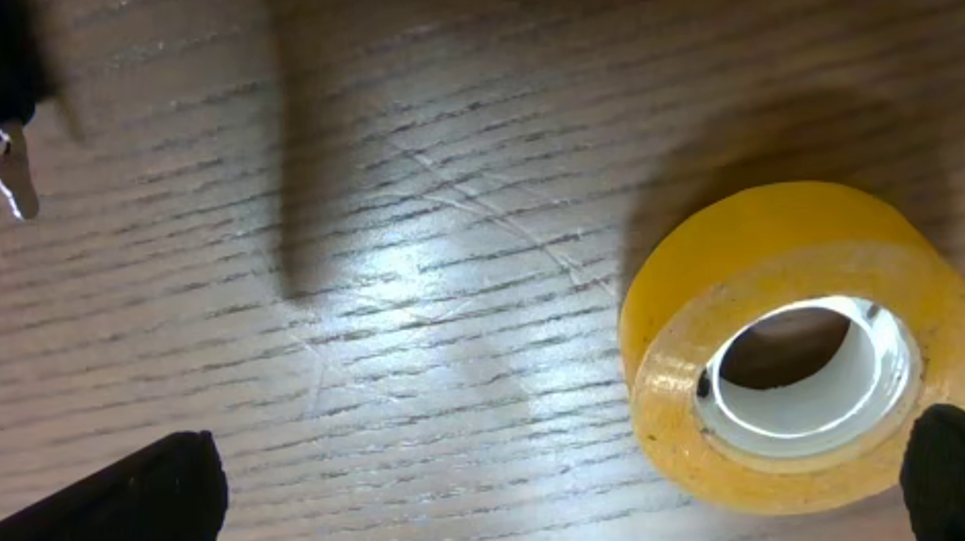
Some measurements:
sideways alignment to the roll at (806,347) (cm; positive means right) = +4.9
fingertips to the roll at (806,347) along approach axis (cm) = 3.0
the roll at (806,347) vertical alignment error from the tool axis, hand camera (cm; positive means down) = -0.3
